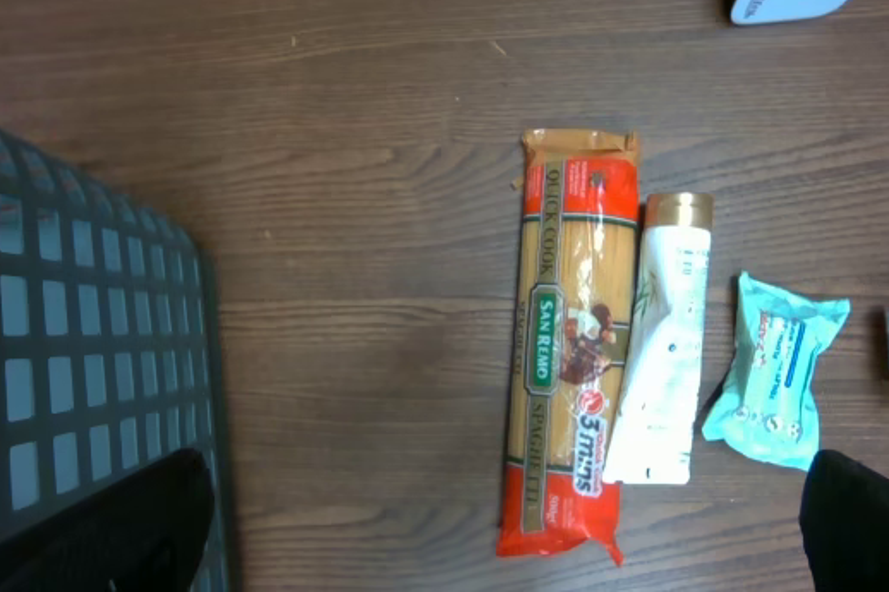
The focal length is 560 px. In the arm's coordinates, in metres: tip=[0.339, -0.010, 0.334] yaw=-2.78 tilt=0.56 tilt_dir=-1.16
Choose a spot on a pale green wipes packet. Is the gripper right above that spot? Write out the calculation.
Pale green wipes packet: pixel (764, 419)
Spot straight below the gripper: (510, 373)
Gap right in the picture ≈ 0.182 m
Gap up in the picture ≈ -0.029 m
Picture right, in the arm's axes = (cos(yaw), sin(yaw)) = (cos(-2.78), sin(-2.78)) = (-0.935, -0.354)
Picture up, in the arm's axes = (-sin(yaw), cos(yaw)) = (0.354, -0.935)
Move = gap right × picture right + gap up × picture up = 0.182 × (-0.935, -0.354) + (-0.029) × (0.354, -0.935) = (-0.180, -0.037) m
Target = tip + move = (0.339, -0.010) + (-0.180, -0.037) = (0.159, -0.047) m
Distance to move = √((-0.180)² + (-0.037)²) = 0.184 m
Lined up (within 0.02 m)? 0.184 ≥ 0.02, so no
